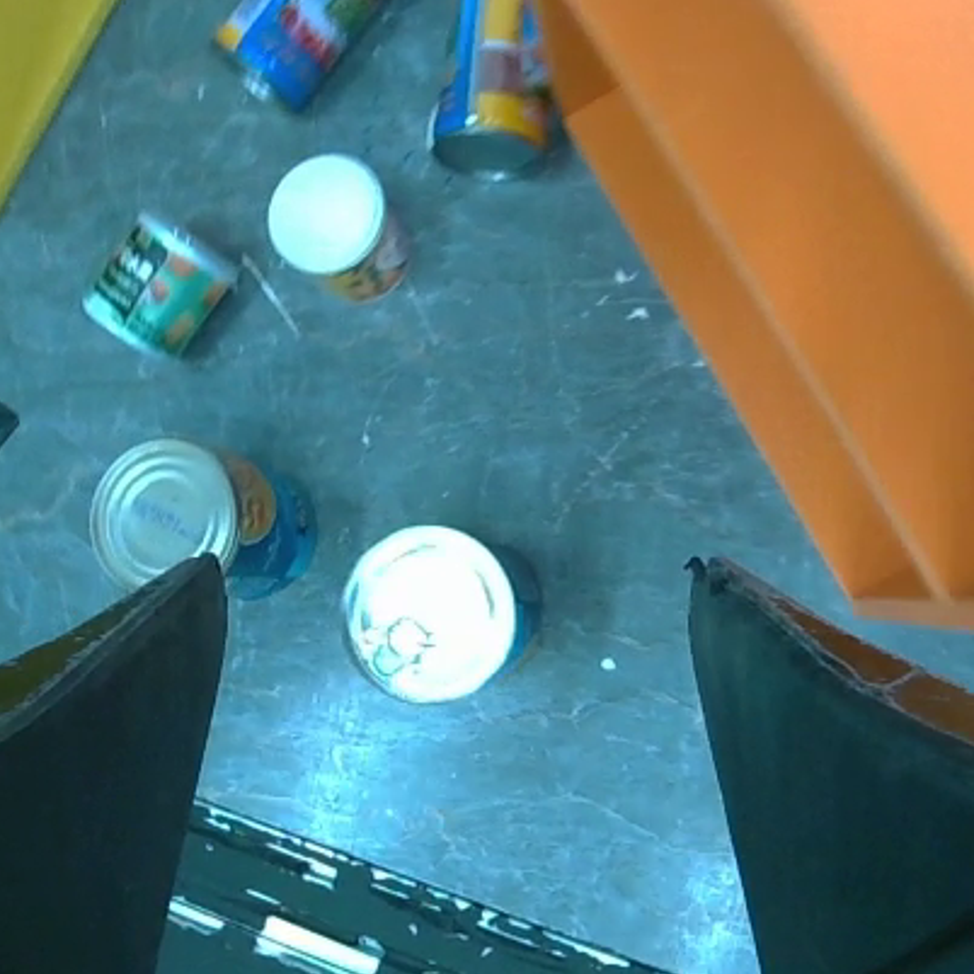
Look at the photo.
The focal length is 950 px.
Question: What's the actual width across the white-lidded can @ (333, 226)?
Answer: About 2.6 inches

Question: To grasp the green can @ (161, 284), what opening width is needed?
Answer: About 2.5 inches

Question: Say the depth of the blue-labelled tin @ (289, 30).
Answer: About 21.9 inches

